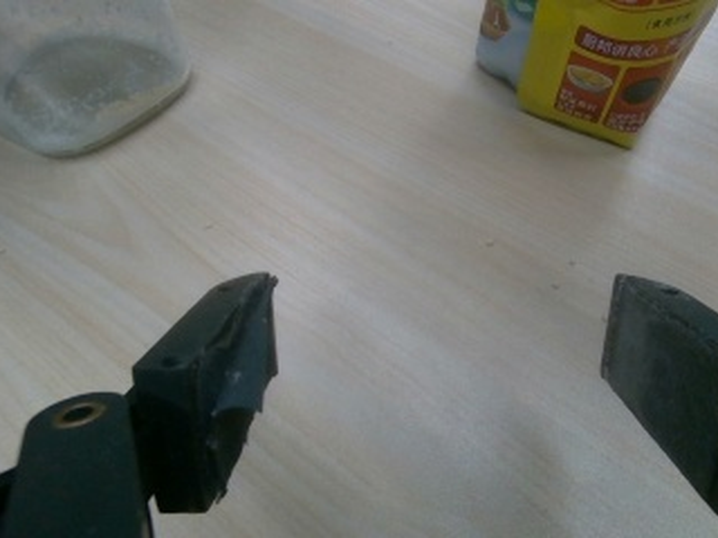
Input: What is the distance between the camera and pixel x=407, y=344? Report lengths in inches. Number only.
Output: 5.6
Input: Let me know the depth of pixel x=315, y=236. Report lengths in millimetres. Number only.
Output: 163
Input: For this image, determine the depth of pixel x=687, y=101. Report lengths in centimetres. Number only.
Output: 19.1
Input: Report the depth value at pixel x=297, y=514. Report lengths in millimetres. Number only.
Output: 118
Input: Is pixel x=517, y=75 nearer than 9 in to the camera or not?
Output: yep
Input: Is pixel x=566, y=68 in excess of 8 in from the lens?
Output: nope
